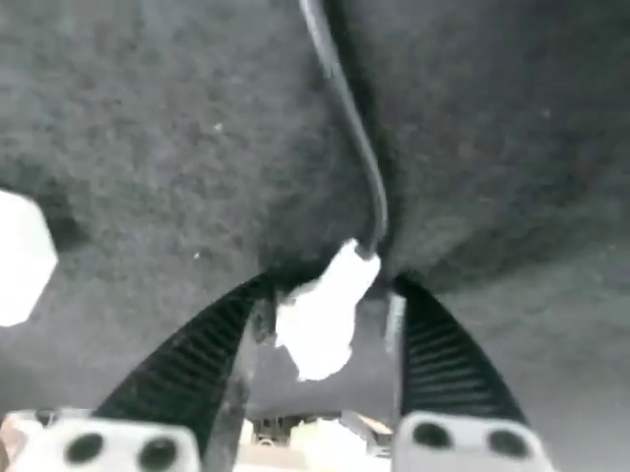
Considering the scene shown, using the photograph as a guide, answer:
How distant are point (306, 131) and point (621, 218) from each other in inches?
2.54

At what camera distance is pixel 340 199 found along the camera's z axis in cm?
9.2

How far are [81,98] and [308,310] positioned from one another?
0.070 metres

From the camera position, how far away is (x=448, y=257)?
105 mm

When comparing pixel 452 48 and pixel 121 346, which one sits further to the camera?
pixel 121 346

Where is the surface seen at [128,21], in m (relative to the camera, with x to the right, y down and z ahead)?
(-0.026, -0.031, 0.066)

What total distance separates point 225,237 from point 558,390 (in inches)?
5.46

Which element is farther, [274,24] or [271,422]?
[271,422]

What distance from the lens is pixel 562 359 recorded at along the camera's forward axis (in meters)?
0.143

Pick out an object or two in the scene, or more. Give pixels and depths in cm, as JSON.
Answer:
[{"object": "small white two-prong plug", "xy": [320, 315], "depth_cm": 11.4}]

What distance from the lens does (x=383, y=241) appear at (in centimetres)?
10.3

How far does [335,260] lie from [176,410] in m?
0.048

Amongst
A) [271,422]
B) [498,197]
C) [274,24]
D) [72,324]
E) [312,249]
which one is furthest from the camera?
[271,422]

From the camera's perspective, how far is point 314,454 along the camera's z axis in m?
0.228

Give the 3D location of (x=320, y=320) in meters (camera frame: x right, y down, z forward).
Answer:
(0.003, 0.023, 0.115)

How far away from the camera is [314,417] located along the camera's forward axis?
22.4 centimetres

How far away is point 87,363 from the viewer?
0.195 meters

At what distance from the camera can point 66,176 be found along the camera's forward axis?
3.76 inches
